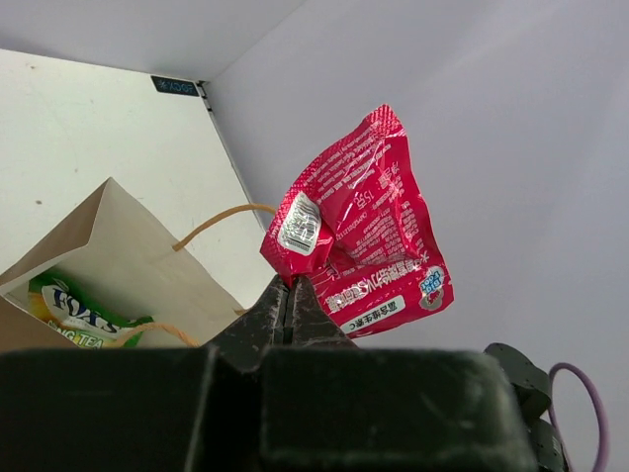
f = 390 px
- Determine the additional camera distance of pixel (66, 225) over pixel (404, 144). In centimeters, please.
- 14.7 cm
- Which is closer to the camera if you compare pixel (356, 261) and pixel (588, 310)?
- pixel (356, 261)
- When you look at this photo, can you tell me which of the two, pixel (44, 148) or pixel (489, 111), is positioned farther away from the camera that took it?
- pixel (489, 111)
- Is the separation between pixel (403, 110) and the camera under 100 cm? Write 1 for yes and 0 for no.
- 1
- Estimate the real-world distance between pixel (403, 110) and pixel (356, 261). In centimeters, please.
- 59.8 cm
